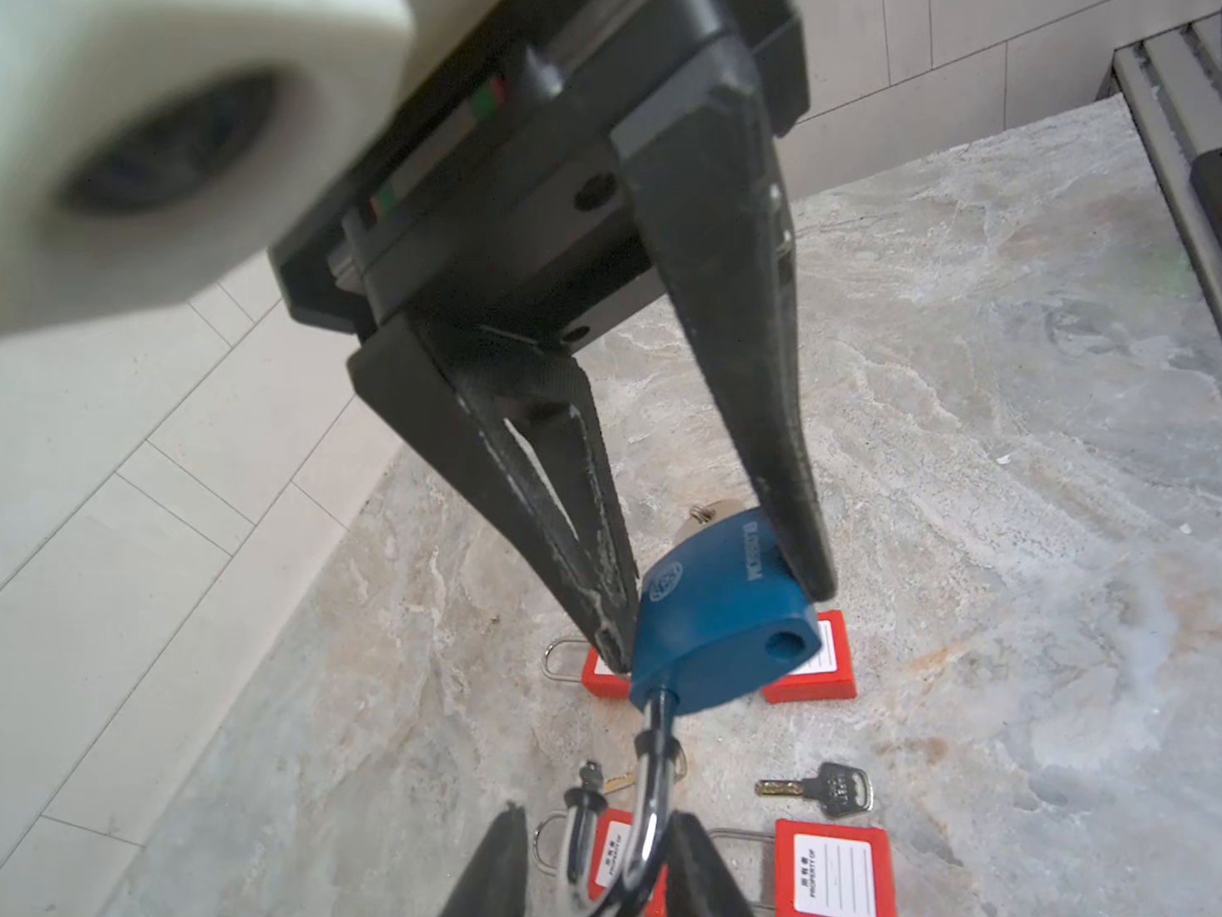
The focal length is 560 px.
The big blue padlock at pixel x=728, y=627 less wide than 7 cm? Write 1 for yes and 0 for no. 1
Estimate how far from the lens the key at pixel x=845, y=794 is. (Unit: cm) 26.1 cm
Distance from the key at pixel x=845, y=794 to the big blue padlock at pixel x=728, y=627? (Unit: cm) 21.4 cm
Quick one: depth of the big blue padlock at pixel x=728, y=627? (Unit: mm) 99 mm
